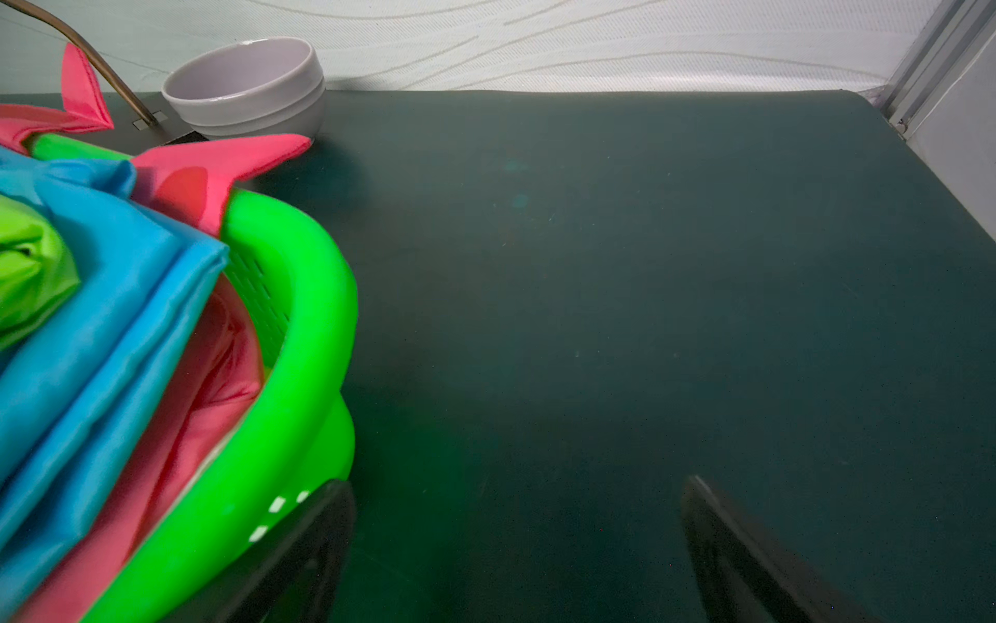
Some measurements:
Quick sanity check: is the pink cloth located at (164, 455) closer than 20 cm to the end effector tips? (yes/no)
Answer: yes
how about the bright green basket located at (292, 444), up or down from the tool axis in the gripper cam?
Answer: up
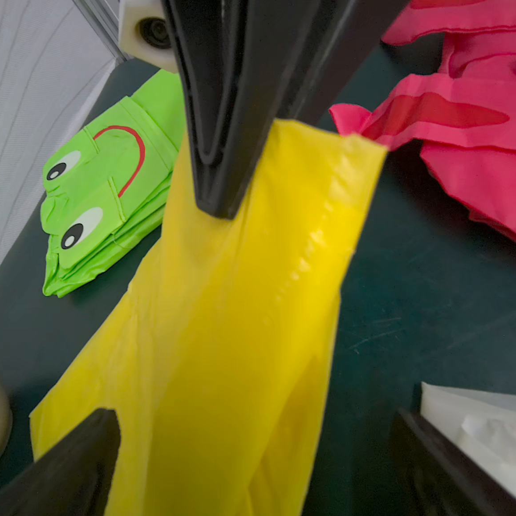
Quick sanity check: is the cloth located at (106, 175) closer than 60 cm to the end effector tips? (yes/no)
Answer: yes
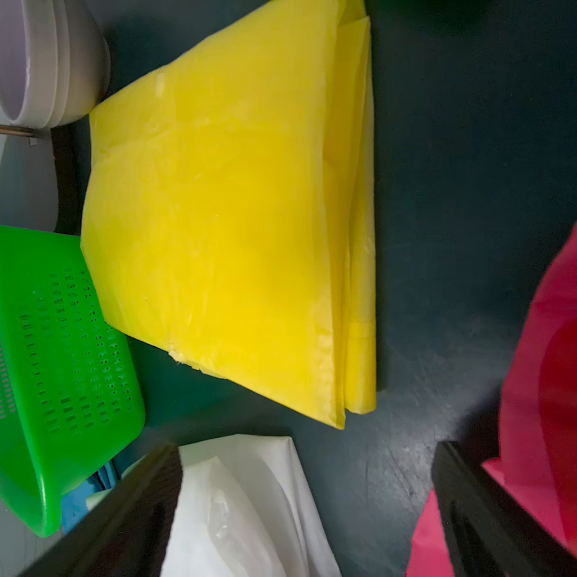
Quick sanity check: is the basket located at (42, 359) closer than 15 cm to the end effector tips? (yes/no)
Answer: no
